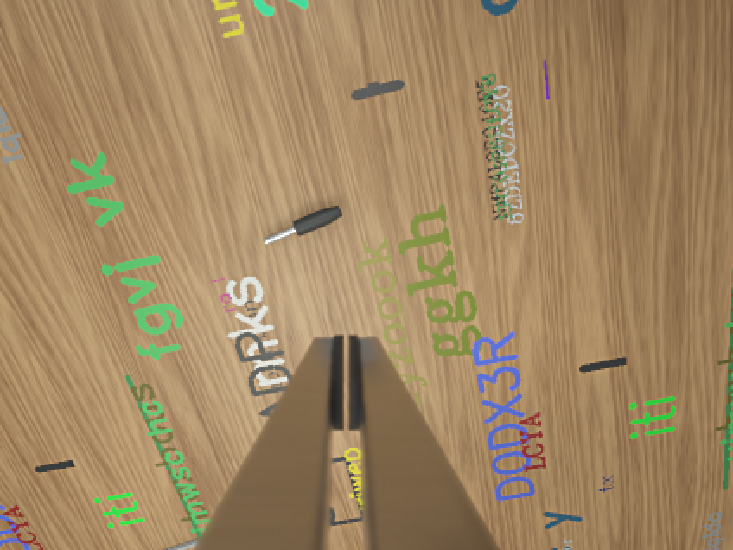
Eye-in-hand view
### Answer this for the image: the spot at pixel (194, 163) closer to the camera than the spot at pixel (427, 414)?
yes

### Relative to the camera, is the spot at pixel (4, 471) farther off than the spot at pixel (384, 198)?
yes

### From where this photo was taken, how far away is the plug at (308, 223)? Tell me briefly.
Roughly 25.3cm from the viewpoint.

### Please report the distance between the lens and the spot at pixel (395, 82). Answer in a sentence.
The camera is 23.9cm from the spot at pixel (395, 82).

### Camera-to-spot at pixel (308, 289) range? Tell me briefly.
27.4cm.

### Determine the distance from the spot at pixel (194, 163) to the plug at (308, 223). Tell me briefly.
Approximately 6.4cm.

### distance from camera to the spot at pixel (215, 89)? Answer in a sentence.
The spot at pixel (215, 89) sits about 23.8cm away.

